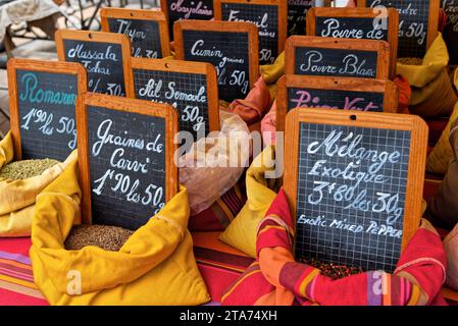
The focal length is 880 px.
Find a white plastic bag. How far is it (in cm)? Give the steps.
Pixel: (215, 162)
Opposite edges: (191, 214), (242, 119)
Span in the image = √((242 - 191)² + (214 - 119)²) = 108 px
Actual span ≈ 18.7 cm
Depth = focal length · actual span / span in the image = 880 · 18.7 / 108 = 152.4 cm
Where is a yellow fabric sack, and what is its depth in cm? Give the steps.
Pixel: (107, 270)
Opposite edges: (32, 237), (199, 274)
Span in the image = √((199 - 32)² + (274 - 237)²) = 171 px
Actual span ≈ 26.4 cm
Depth = focal length · actual span / span in the image = 880 · 26.4 / 171 = 135.9 cm
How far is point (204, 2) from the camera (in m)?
2.12
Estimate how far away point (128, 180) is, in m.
1.49
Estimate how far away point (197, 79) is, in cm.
157.7
